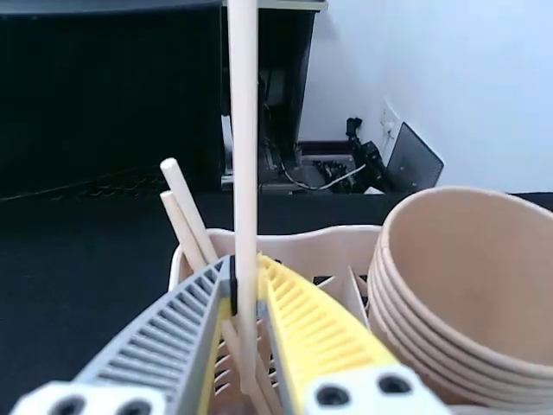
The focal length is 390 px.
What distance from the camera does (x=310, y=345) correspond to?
0.089 meters

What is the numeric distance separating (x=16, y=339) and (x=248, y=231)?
0.849 ft

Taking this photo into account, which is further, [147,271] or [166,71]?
[166,71]

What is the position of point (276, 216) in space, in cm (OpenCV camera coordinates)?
(1.0, 1.5, 40.4)

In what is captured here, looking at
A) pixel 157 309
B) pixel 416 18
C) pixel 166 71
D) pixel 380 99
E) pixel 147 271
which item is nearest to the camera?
pixel 157 309

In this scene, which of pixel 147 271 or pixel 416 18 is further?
pixel 416 18

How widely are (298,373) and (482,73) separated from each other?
42.33 inches

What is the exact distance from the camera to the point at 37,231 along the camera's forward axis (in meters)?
0.369

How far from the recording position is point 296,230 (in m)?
0.392

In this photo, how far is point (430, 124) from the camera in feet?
3.864

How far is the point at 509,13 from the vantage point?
2.819 ft

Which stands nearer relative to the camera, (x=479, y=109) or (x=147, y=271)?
(x=147, y=271)

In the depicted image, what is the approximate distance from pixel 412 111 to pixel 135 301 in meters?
1.170

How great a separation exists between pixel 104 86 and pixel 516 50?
86.3cm

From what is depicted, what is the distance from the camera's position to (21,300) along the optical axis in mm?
308

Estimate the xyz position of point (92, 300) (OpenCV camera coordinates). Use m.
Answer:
(-0.138, 0.078, 0.313)

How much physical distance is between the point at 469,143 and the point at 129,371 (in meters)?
1.108

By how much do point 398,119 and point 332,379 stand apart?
1389 millimetres

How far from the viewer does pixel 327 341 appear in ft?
0.296

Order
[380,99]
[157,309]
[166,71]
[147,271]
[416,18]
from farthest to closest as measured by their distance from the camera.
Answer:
[380,99], [416,18], [166,71], [147,271], [157,309]

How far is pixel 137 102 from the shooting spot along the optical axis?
42.0 cm

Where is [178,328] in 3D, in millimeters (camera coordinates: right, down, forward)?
(-21, 30, 93)

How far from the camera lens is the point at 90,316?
0.989ft
